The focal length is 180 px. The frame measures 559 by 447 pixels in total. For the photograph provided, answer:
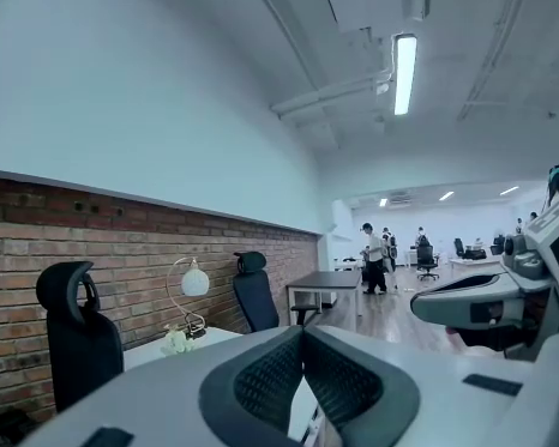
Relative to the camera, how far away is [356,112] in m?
2.316

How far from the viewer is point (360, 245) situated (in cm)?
486.4

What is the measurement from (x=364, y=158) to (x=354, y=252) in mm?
2755

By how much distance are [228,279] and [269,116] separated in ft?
5.569

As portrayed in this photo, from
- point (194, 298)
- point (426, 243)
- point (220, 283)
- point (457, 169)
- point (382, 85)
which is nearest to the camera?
point (194, 298)

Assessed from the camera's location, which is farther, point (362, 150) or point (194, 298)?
point (362, 150)

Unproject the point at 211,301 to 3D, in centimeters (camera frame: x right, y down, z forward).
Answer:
(-46.1, 50.9, 112.2)

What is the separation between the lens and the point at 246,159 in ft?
4.772

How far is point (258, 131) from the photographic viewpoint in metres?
1.647

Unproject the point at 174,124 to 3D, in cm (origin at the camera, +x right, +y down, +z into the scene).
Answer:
(-58.1, -54.8, 89.1)

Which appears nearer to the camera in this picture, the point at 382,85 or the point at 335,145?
the point at 382,85

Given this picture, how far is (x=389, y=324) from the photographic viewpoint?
2.051 m

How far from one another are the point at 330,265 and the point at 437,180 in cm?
246.8

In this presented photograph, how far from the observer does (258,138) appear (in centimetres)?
164.0

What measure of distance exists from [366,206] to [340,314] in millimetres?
3710

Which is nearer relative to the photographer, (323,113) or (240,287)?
(240,287)

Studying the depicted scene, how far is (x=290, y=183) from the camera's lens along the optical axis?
85.44 inches

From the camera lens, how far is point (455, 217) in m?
4.050

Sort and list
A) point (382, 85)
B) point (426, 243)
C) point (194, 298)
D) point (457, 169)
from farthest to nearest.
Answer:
1. point (426, 243)
2. point (457, 169)
3. point (382, 85)
4. point (194, 298)

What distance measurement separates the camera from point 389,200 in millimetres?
4776

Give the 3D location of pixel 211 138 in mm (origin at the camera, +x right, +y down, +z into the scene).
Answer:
(-449, -559, 1133)

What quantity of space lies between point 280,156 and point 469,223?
19.971 feet

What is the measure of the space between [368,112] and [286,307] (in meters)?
2.808
